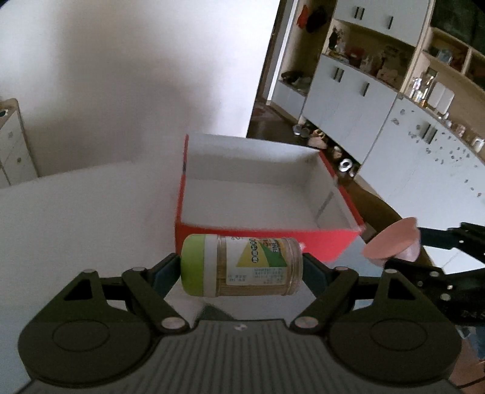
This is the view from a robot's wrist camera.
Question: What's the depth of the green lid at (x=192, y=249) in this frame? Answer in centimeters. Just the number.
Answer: 11.8

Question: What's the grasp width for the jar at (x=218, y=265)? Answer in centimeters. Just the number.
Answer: 3.3

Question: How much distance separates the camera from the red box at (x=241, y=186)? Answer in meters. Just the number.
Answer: 0.472

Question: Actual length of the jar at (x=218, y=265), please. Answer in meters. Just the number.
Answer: 0.066

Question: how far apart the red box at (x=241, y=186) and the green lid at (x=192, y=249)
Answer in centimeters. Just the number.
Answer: 35.9

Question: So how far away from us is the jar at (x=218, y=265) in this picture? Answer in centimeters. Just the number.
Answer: 11.5

